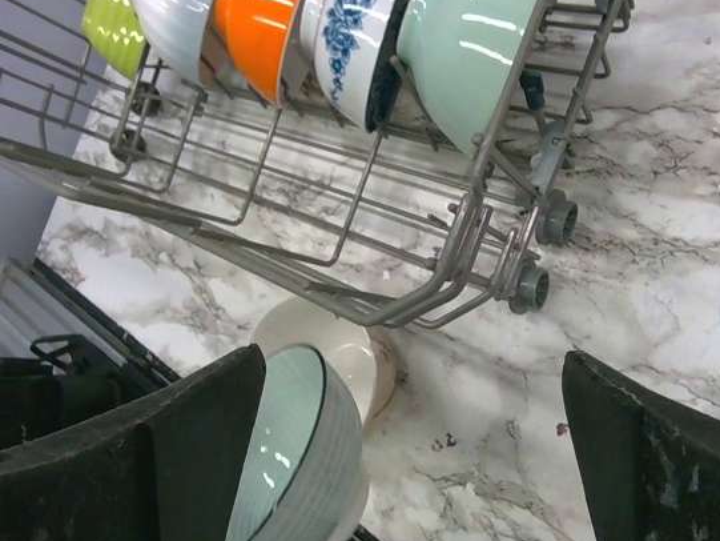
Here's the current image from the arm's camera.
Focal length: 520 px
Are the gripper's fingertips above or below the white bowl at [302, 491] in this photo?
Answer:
Above.
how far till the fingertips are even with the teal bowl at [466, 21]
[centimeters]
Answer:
Around 17.6 centimetres.
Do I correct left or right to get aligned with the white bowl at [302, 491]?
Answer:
Left.
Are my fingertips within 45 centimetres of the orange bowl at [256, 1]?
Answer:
Yes.
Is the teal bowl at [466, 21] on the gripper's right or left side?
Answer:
Right.
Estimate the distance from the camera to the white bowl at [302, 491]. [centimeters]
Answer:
Around 18.4 centimetres.
